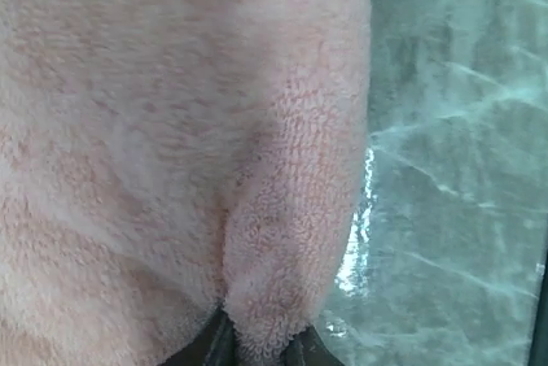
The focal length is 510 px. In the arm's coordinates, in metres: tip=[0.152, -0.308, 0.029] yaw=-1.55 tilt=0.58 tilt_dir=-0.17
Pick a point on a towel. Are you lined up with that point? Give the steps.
Towel: at (119, 130)
Where the gripper would land: (265, 318)
Gap right in the picture: about -0.037 m
Gap up in the picture: about 0.054 m
Picture right, in the arm's axes = (cos(yaw), sin(yaw)) = (cos(-1.55), sin(-1.55)) = (0.021, -1.000)
Picture up, in the arm's axes = (-sin(yaw), cos(yaw)) = (1.000, 0.021)
Move = gap right * picture right + gap up * picture up = -0.037 * (0.021, -1.000) + 0.054 * (1.000, 0.021) = (0.053, 0.038) m
New position = tip + move = (0.152, -0.308) + (0.053, 0.038) = (0.205, -0.270) m
Length of the move = sqrt(0.053^2 + 0.038^2) = 0.065 m
Lined up (within 0.02 m)? 0.065 >= 0.02, so no
